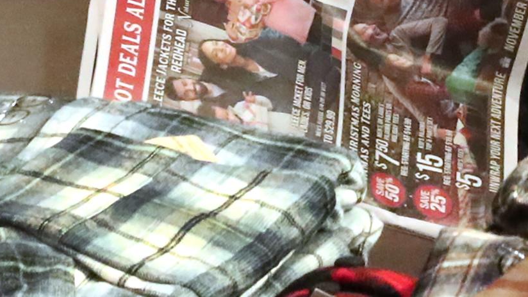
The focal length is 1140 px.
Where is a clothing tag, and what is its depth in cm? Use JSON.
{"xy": [186, 147], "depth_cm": 77.9}
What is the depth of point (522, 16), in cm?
95.8
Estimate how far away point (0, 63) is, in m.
1.086
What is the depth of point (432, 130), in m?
0.925
